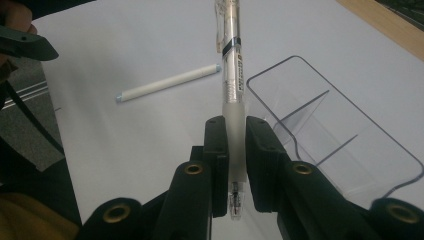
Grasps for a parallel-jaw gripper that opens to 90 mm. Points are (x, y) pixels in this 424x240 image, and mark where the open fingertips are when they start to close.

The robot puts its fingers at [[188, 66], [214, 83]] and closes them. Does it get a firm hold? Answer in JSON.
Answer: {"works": true}

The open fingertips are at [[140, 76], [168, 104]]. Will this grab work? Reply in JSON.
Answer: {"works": true}

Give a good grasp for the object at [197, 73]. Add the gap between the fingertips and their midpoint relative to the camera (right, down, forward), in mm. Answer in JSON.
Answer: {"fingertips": [[171, 72], [175, 94]], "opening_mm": 40, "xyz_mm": [-54, -51, 304]}

